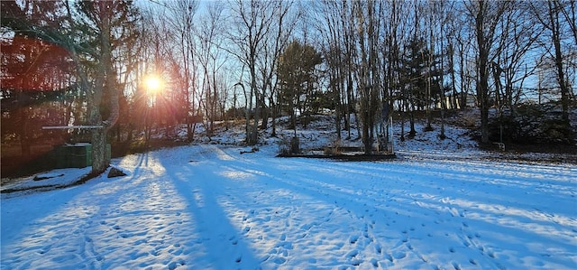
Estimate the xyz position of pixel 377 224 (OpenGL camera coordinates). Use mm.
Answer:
(1432, -1439, -4316)

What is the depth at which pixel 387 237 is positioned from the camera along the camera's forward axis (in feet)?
12.5

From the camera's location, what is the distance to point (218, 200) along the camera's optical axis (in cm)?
593

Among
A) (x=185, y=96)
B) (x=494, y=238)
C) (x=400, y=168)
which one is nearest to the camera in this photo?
(x=494, y=238)

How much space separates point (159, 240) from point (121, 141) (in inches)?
992

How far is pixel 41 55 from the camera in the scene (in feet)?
44.6

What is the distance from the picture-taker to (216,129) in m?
29.6

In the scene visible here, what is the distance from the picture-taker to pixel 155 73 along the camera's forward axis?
22.6 meters

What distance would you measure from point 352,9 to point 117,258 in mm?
16256

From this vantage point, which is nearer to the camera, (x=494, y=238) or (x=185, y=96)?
(x=494, y=238)

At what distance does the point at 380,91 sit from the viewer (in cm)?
1457

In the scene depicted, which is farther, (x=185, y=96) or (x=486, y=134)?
(x=185, y=96)

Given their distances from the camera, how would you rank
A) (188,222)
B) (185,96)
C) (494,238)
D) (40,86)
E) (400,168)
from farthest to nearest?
(185,96) → (40,86) → (400,168) → (188,222) → (494,238)

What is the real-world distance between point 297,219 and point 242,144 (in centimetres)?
1631

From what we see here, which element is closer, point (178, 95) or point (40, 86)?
point (40, 86)

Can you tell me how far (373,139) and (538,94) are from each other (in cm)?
1146

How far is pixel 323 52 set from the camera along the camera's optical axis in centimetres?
2384

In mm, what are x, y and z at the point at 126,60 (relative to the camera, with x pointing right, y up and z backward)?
(-10190, 4655, -16859)

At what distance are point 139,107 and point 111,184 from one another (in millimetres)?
17717

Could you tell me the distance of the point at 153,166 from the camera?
502 inches

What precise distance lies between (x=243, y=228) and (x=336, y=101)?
19340 millimetres

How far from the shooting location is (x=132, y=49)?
1708 cm

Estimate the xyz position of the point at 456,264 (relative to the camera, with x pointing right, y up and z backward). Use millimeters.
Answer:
(1944, -1491, -3096)
